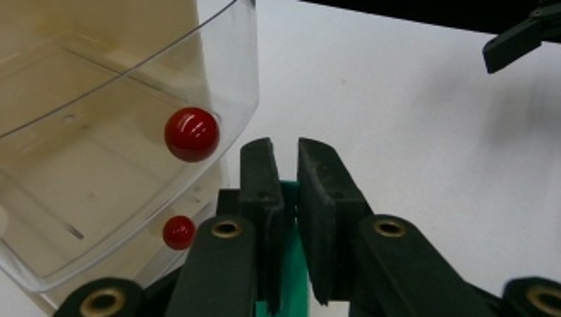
Q1. Where along the depth axis is the point at (350, 160), counting from the camera?
A. 669 millimeters
B. 448 millimeters
C. 301 millimeters
D. 997 millimeters
A1. C. 301 millimeters

Q2. Where along the depth axis is the point at (54, 139), counting from the camera?
A. 50 millimeters
B. 83 millimeters
C. 139 millimeters
A2. B. 83 millimeters

Q3. Where along the depth axis is the point at (400, 79), counting from the camera?
A. 377 millimeters
B. 609 millimeters
A3. A. 377 millimeters

